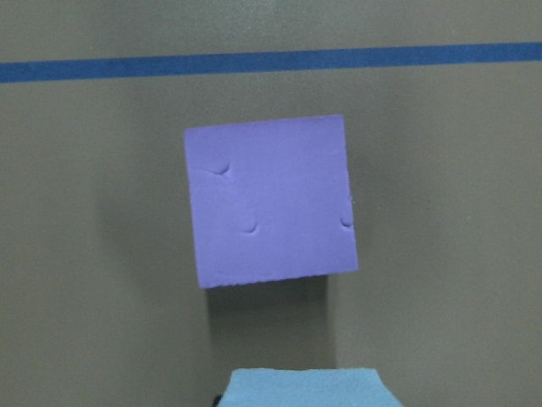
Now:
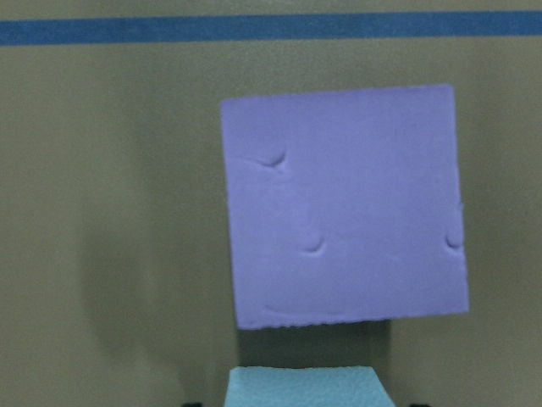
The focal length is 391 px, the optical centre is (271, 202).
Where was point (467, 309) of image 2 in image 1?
[357, 269]
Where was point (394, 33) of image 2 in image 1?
[323, 66]
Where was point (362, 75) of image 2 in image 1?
[300, 99]
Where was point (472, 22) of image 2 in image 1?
[383, 56]
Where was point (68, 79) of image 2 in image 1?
[68, 107]
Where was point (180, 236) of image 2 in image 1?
[161, 228]
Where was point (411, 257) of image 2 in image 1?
[317, 233]
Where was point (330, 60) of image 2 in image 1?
[274, 88]
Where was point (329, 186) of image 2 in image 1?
[260, 186]
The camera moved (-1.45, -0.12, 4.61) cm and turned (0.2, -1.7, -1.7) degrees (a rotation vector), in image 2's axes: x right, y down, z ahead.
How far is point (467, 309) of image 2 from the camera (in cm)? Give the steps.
In image 1: (357, 269)
Lens distortion: small
With the camera's turn undone = (357, 269) rotated by (-0.2, 1.7, 1.7) degrees = (367, 274)
Parallax in x = 367 - 467 = -100 px
Pixels from centre = 367 - 271 = 96 px
Depth = (focal length * move right - pixels from centre * move ahead) / parallax = (391 * (-1.45) - 96 * 4.61) / (-100) = (-566.95 - 442.56) / (-100) = -1009.51 / (-100) = 10.1 cm
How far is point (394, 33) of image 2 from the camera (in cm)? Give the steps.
In image 1: (323, 66)
Lens distortion: small
With the camera's turn undone = (323, 66) rotated by (-0.2, 1.7, 1.7) degrees = (339, 69)
Parallax in x = 339 - 394 = -55 px
Pixels from centre = 339 - 271 = 68 px
Depth = (focal length * move right - pixels from centre * move ahead) / parallax = (391 * (-1.45) - 68 * 4.61) / (-55) = (-566.95 - 313.48) / (-55) = -880.43 / (-55) = 16.0 cm
